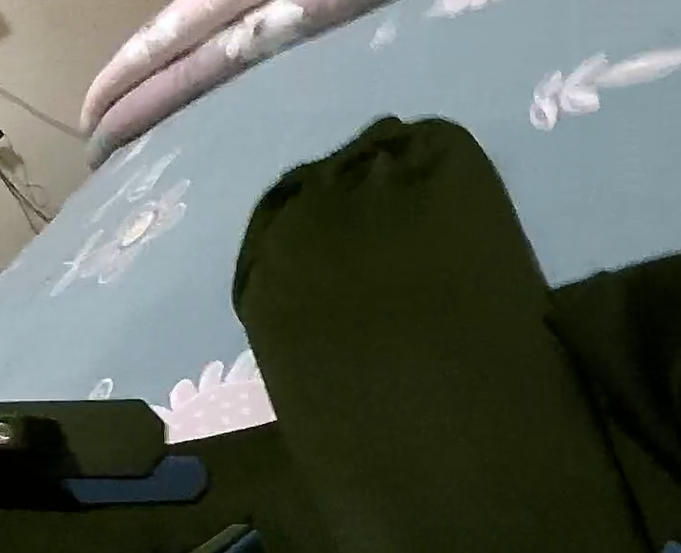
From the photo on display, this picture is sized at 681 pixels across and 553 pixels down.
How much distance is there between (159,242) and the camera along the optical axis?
70.4 centimetres

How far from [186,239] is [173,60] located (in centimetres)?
90.5

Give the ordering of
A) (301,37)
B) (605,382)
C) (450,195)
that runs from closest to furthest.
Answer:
(605,382), (450,195), (301,37)

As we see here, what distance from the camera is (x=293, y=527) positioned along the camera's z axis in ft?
0.841

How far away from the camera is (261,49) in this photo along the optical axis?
1229mm

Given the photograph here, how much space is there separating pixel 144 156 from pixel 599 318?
109.8cm

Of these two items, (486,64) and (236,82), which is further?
(236,82)

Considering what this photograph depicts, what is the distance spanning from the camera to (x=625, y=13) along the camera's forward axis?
1.572ft

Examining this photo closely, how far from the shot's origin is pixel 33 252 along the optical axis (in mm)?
1253

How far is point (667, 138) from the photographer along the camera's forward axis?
320mm

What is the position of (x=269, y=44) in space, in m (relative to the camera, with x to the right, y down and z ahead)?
(-0.136, -0.414, 1.215)

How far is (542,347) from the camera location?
241 mm

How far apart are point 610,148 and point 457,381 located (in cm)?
16.8

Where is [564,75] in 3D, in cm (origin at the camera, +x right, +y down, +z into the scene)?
(14.5, -13.9, 44.7)

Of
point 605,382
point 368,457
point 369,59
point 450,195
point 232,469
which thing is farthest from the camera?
point 369,59

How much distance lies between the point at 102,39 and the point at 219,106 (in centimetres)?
153.9

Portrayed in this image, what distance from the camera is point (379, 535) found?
0.221 meters

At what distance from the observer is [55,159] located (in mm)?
2156

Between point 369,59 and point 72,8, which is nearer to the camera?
point 369,59

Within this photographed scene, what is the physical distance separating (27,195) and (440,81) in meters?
1.831

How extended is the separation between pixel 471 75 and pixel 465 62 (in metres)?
0.039

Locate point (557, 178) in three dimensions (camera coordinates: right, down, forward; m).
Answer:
(0.109, -0.052, 0.350)

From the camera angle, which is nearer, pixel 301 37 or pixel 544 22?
pixel 544 22
